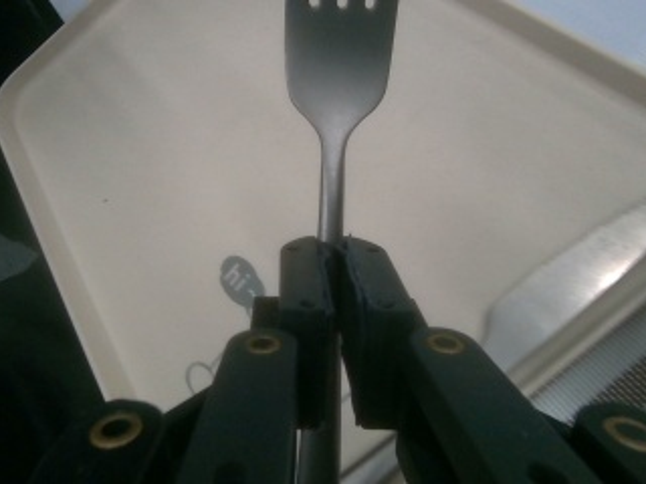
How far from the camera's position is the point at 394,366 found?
0.076 meters

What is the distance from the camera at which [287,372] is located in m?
0.063

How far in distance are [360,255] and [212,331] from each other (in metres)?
0.140

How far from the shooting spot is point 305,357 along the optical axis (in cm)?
7.5

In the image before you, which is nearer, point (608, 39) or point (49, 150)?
point (608, 39)

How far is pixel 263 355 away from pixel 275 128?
7.61 inches

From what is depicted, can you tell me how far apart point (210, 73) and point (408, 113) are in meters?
0.129

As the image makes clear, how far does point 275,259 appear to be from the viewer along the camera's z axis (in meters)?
0.216

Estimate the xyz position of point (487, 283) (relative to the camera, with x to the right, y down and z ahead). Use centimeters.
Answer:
(6.6, 1.7, 18.3)

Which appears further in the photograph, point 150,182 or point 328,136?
point 150,182

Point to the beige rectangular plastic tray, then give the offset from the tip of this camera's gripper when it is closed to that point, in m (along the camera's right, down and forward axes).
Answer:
[166,172], offset (-0.093, -0.048, 0.141)

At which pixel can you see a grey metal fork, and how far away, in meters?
[334, 95], 0.115 meters

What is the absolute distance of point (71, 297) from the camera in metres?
0.234

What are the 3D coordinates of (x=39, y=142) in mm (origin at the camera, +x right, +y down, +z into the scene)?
(-201, -71, 296)

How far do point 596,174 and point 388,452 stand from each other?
13.8 cm

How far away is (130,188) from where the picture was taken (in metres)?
0.258

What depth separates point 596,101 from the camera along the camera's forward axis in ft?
0.639

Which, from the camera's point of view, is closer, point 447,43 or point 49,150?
point 447,43

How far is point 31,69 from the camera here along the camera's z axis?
1.038ft
